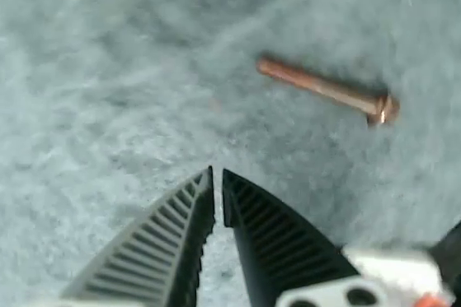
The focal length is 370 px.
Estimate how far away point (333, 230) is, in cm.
23.9
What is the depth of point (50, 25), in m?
0.187
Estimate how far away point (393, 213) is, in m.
0.233
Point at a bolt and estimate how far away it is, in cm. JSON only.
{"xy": [326, 90], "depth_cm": 19.6}
